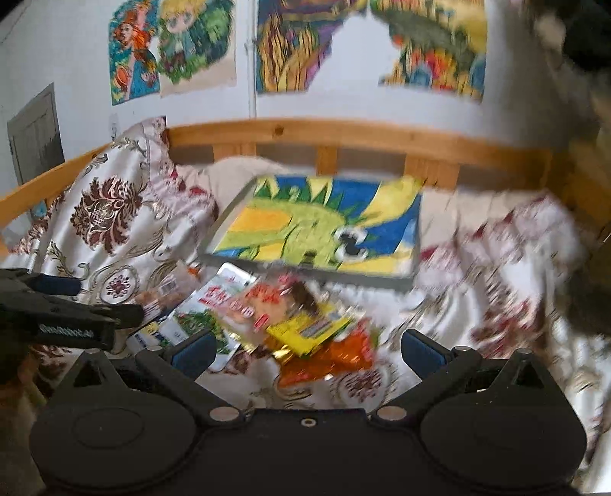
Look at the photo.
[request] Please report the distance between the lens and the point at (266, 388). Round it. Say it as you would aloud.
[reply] twenty-eight centimetres
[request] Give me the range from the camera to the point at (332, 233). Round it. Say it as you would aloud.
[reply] forty-nine centimetres
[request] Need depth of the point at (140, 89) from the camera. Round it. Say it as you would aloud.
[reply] sixty-three centimetres
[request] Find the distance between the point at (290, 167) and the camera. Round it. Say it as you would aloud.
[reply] sixty-two centimetres
